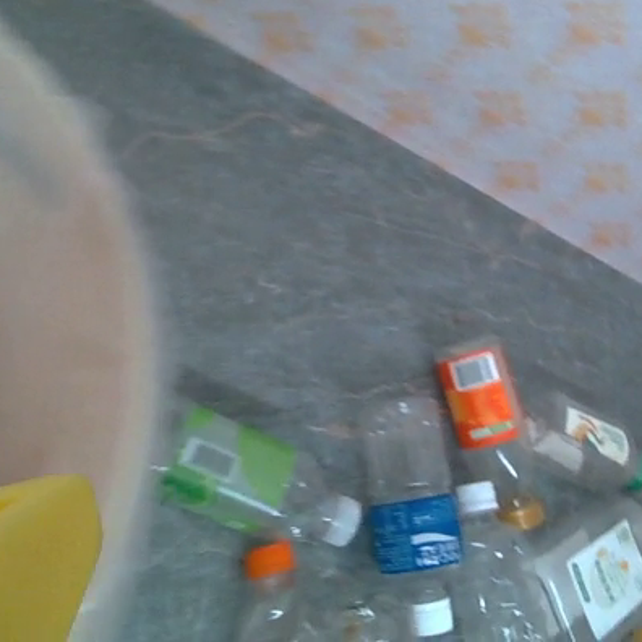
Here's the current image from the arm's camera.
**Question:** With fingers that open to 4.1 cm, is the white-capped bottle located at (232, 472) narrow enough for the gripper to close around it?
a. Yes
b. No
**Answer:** b

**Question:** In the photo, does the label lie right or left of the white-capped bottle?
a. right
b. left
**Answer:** a

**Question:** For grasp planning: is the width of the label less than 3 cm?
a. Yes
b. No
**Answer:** b

